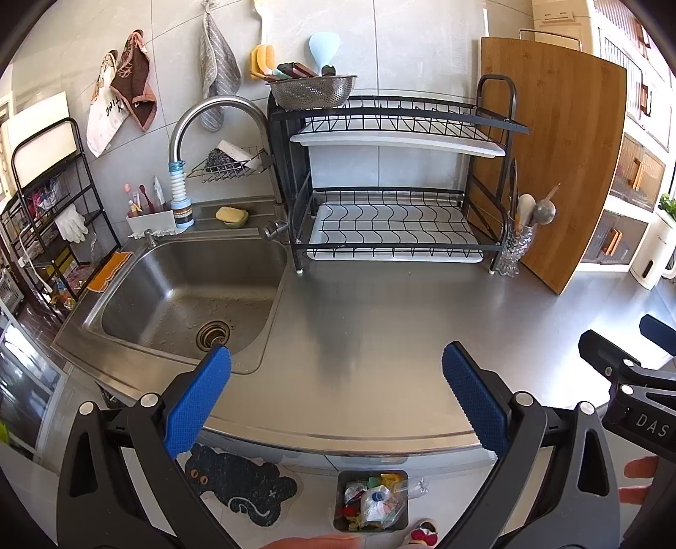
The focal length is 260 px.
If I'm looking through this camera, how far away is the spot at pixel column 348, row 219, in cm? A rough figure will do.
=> 59 cm
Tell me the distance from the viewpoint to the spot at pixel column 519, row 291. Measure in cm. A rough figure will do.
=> 44 cm
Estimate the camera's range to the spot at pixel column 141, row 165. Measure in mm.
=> 620 mm
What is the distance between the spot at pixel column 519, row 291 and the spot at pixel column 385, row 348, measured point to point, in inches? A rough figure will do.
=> 12 in
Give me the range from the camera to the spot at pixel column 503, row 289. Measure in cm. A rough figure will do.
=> 45 cm
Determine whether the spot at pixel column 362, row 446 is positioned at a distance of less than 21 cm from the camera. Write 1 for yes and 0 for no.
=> 0
